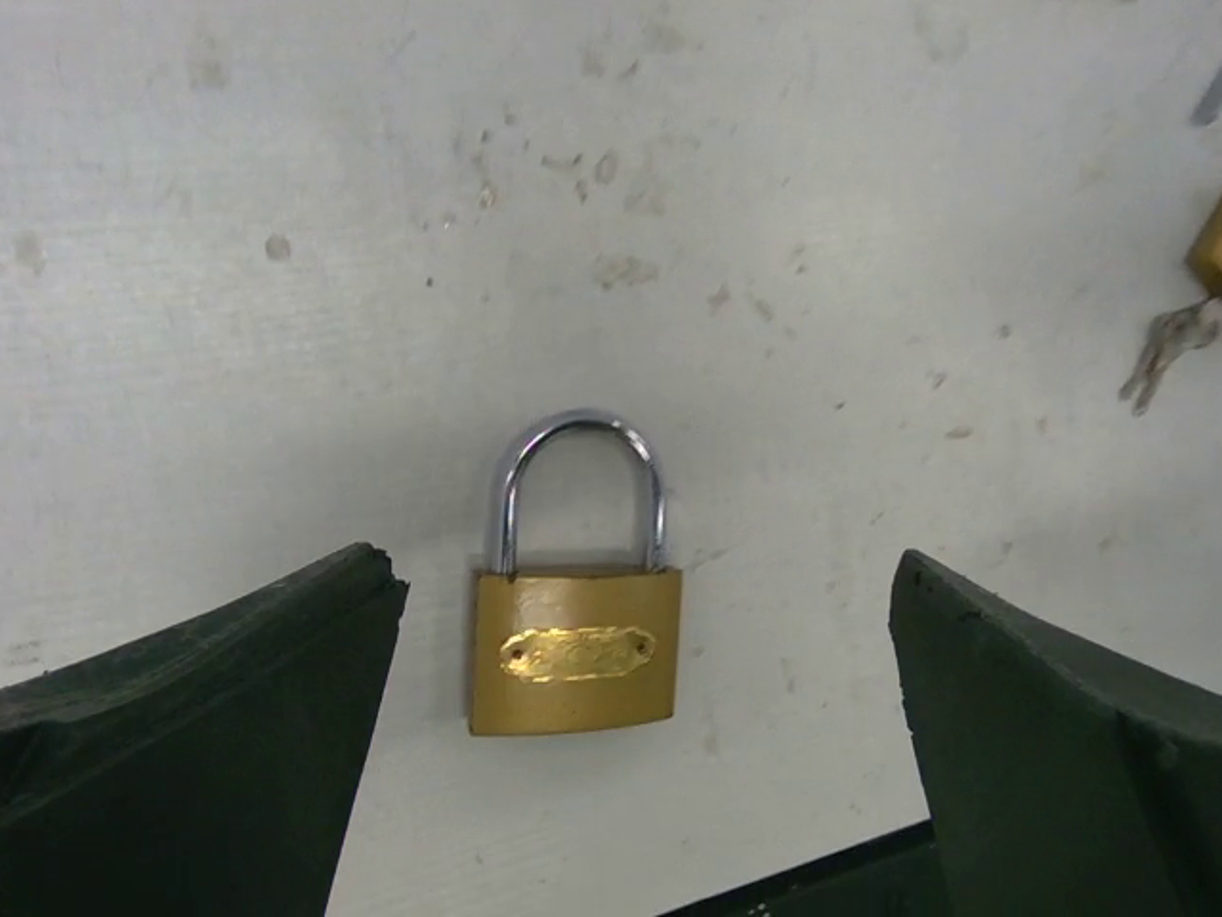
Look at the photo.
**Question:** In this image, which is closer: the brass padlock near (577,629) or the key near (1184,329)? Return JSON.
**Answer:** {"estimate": "brass padlock"}

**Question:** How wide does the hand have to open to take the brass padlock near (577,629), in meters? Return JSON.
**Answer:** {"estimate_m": 0.060}

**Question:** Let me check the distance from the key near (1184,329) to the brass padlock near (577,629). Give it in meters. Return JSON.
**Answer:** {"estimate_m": 0.291}

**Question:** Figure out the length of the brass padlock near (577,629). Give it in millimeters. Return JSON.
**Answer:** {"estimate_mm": 102}

